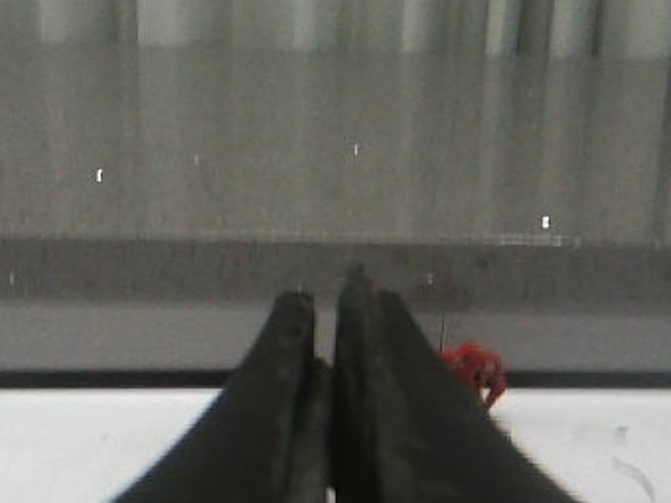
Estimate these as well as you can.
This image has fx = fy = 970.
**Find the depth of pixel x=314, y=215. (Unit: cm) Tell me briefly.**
Close to 61.9 cm.

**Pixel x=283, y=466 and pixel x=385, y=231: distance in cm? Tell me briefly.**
Roughly 51.7 cm.

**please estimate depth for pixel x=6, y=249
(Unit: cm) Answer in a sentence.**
Pixel x=6, y=249 sits about 57.6 cm away.

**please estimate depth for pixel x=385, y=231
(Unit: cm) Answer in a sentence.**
Pixel x=385, y=231 sits about 59.6 cm away.

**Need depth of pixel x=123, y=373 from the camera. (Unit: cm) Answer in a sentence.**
It's about 61.1 cm away.

